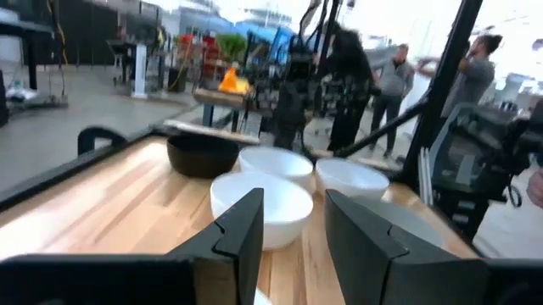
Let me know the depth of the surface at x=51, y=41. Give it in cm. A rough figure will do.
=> Depth: 360 cm.
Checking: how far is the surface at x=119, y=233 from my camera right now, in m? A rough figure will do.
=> Close to 0.37 m.
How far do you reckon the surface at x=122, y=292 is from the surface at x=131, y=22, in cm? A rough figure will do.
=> It comes to 598 cm.
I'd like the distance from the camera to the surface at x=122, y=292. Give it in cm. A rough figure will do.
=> Roughly 4 cm.
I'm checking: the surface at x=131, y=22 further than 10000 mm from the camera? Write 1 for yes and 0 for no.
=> 0
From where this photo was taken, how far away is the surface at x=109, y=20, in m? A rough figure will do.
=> I'd say 4.88 m.
